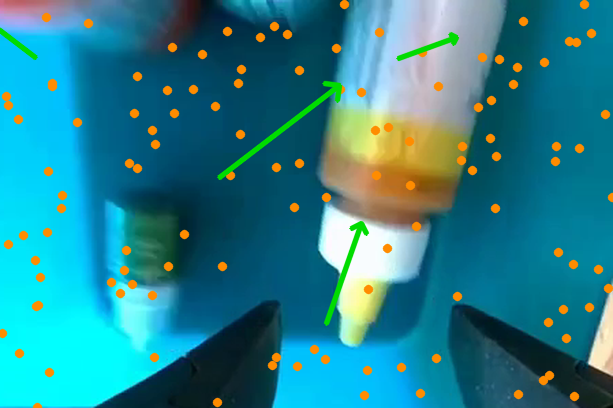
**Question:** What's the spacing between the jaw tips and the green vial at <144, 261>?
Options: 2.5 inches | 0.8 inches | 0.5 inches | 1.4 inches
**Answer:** 2.5 inches

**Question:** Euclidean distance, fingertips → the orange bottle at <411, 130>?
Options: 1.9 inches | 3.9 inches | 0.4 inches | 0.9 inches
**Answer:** 1.9 inches

